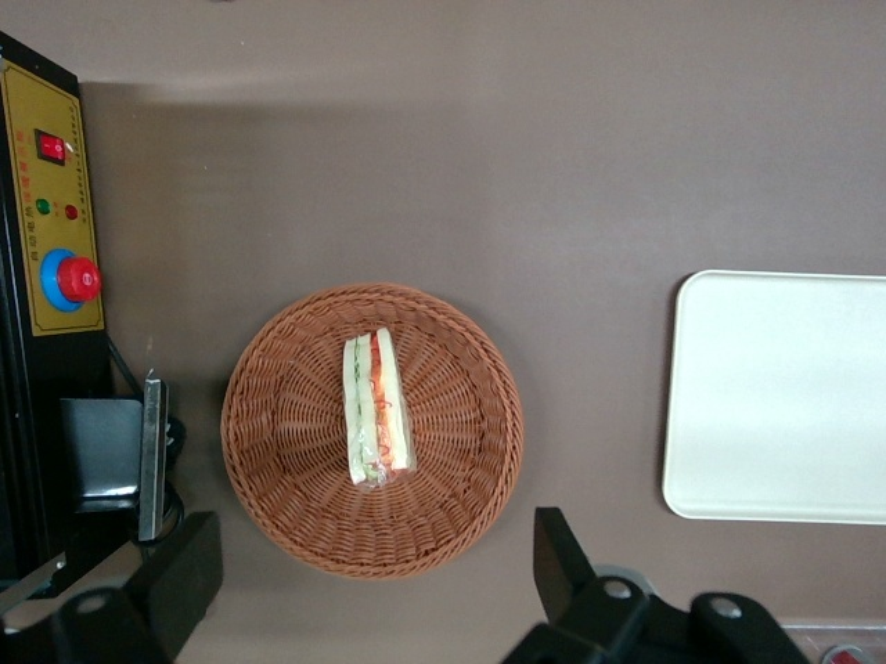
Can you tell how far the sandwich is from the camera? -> Roughly 476 millimeters.
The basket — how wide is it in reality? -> Roughly 294 millimeters.
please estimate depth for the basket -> Roughly 565 millimeters.
